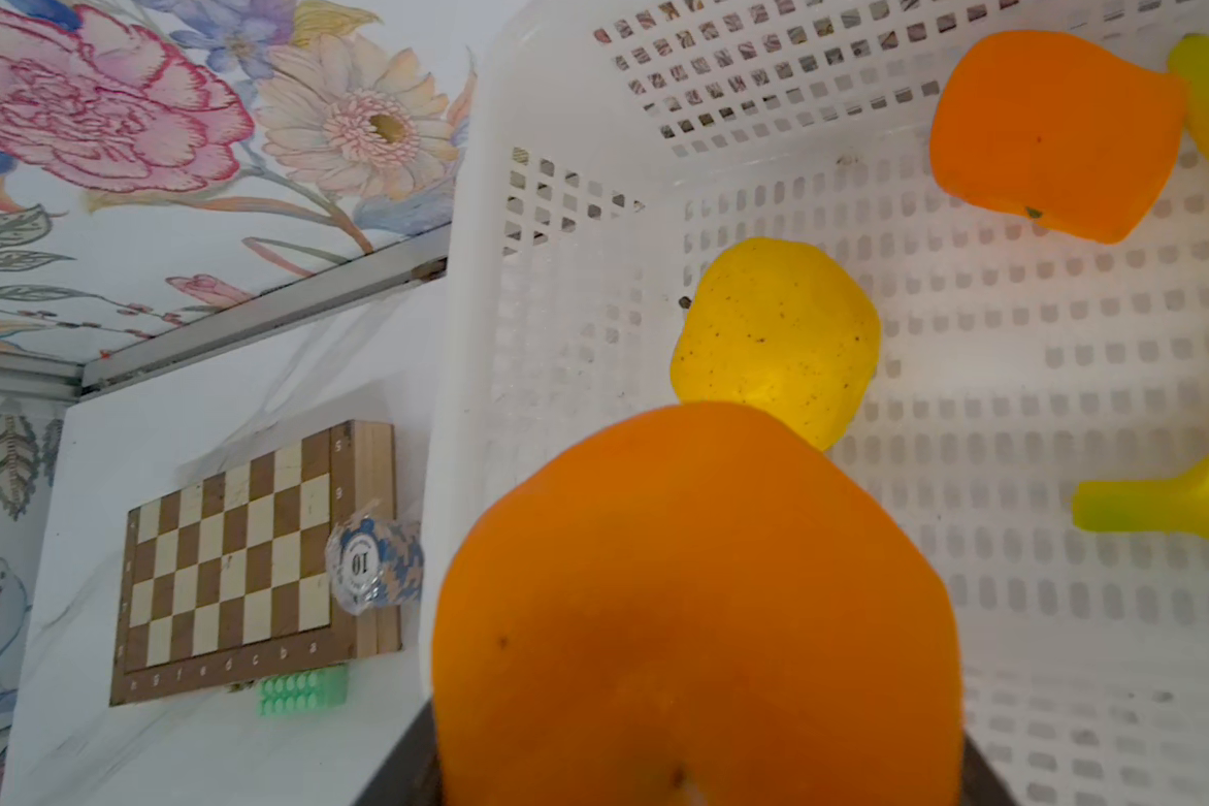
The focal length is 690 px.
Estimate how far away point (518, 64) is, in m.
0.278
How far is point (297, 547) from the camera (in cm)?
39.3
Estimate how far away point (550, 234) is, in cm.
28.3
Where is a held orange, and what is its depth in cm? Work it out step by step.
Pixel: (695, 679)
Endpoints: (433, 687), (961, 687)
Apparent span = 961 − 433 = 528 px
Actual span ≈ 5.7 cm
Distance = focal length × actual span / apparent span = 690 × 5.7 / 528 = 7.4 cm
